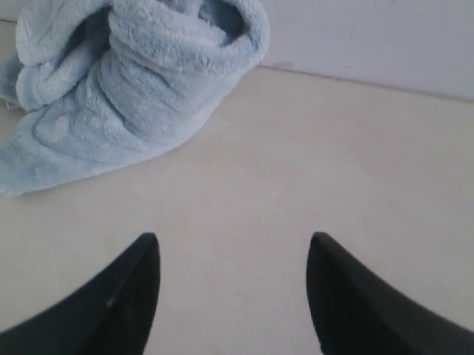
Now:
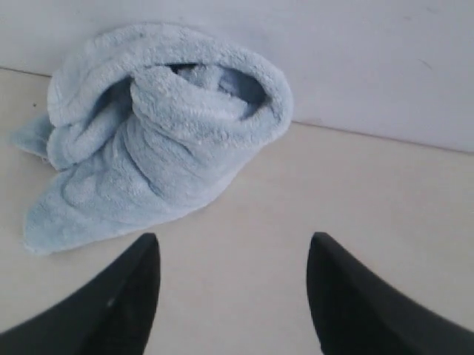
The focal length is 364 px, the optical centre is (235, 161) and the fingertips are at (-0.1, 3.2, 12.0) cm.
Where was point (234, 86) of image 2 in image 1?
[213, 17]
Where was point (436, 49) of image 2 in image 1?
out of view
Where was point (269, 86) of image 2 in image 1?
[248, 13]
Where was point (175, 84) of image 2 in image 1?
[157, 9]
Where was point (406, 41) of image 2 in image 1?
out of view
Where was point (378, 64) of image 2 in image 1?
out of view
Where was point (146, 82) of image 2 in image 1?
[126, 9]
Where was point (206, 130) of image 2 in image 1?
[187, 56]
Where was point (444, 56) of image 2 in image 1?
out of view
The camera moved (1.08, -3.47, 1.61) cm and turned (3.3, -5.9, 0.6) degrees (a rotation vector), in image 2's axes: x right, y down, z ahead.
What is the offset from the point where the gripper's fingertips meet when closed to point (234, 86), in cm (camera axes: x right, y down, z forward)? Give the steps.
Match in image 1: (213, 17)
Lens distortion: small
Without the rotation = (213, 17) rotated by (-3.3, 5.9, -0.6) degrees = (249, 41)
Disparity in y = 41 - 86 = -45 px
Pixels from centre = 41 - 161 = -120 px
Depth = (focal length · move down - pixels from centre · move ahead) / disparity = (364 · (-3.47) - (-120) · 1.61) / (-45) = (-1263.08 - (-193.2)) / (-45) = -1069.88 / (-45) = 23.8 cm
Right of the camera = (x - centre x) · depth / focal length = (234 - 235) · 23.8 / 364 = -0.1 cm
Down from the camera = (y - centre y) · depth / focal length = (86 - 161) · 23.8 / 364 = -4.9 cm
Offset = (right, down, depth) - fingertips = (-0.1, -4.9, 23.8) - (-0.1, 3.2, 12.0) = (0.0, -8.1, 11.8) cm
Would closing now pinch that exact spot? no
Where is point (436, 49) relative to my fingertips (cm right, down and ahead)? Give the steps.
Match in image 1: out of view, so can't triangulate
Depth ≈ 19.8 cm
Right of the camera = (x - centre x) · depth / focal length = (436 - 235) · 19.8 / 364 = 10.9 cm
Down from the camera = (y - centre y) · depth / focal length = (49 - 161) · 19.8 / 364 = -6.1 cm
Offset = (right, down, depth) - fingertips = (10.9, -6.1, 19.8) - (-0.1, 3.2, 12.0) = (11.0, -9.3, 7.8) cm
Would closing now pinch that exact spot? no
